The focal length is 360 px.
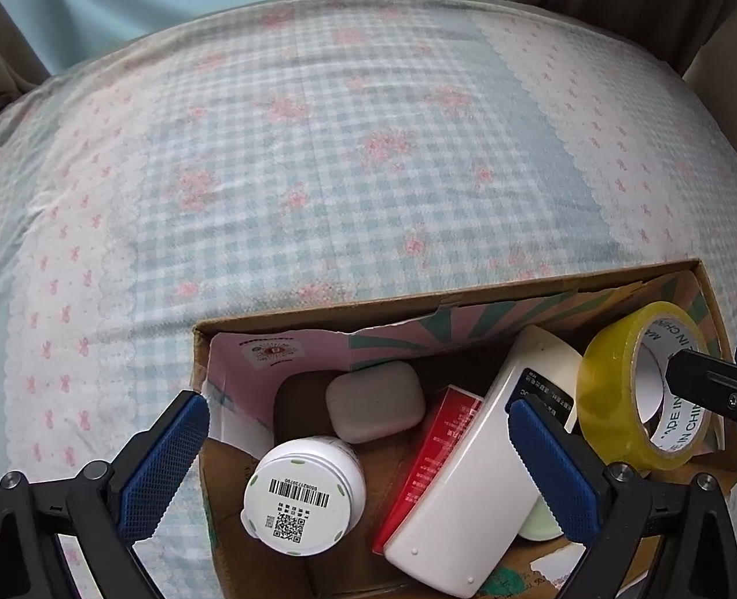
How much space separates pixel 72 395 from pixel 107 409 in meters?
0.04

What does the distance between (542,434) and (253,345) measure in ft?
0.40

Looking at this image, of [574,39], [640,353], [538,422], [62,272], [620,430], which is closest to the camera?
[538,422]

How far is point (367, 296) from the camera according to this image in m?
0.25

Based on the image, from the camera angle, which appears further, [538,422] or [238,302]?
[238,302]

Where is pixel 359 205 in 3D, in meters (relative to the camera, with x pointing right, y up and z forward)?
(-0.007, 0.073, 0.271)

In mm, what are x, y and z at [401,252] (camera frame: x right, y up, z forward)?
(24, 35, 260)

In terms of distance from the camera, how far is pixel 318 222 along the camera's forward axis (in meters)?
0.26

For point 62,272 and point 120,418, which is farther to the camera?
point 62,272

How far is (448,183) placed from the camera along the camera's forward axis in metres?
0.28

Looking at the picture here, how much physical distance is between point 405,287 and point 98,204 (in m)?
0.30

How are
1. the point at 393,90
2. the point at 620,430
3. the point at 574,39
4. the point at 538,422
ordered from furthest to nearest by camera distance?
the point at 574,39
the point at 393,90
the point at 620,430
the point at 538,422

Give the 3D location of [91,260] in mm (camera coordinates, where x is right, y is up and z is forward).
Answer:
(-245, 34, 244)

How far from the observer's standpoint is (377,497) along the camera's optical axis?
19.9cm

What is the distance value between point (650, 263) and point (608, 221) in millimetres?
65

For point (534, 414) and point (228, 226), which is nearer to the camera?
point (534, 414)

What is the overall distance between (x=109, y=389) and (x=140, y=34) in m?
0.82

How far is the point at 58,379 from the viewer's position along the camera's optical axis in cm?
20.6

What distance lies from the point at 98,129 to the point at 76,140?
36mm

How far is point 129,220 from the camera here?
258 millimetres

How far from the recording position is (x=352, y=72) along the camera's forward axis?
1.081ft

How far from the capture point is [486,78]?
0.34m

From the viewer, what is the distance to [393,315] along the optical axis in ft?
0.49
